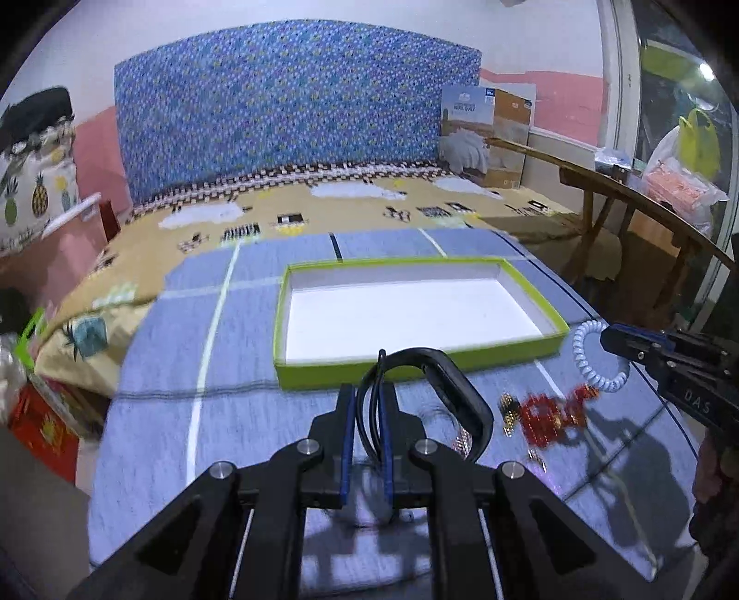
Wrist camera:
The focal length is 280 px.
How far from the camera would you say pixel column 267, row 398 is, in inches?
About 8.2 inches.
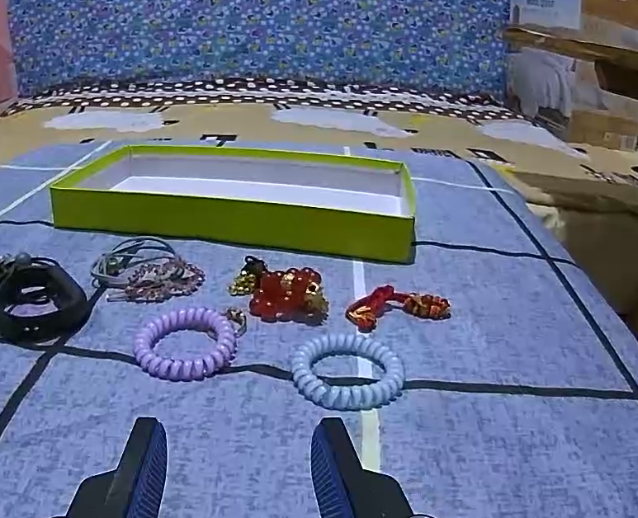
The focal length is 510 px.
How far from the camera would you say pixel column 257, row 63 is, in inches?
About 60.7 inches.
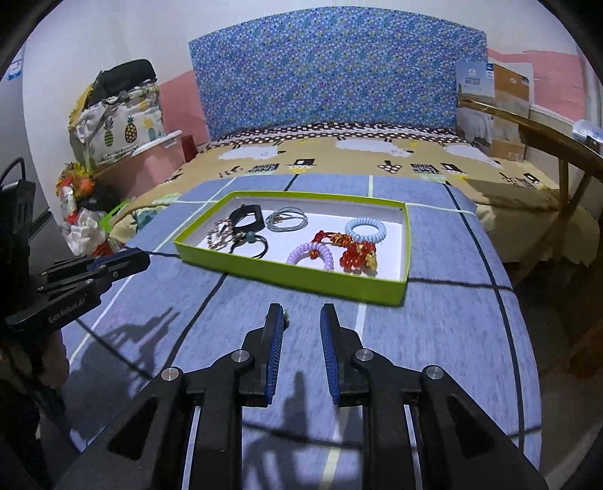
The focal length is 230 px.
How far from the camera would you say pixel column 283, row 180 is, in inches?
About 18.4 inches.
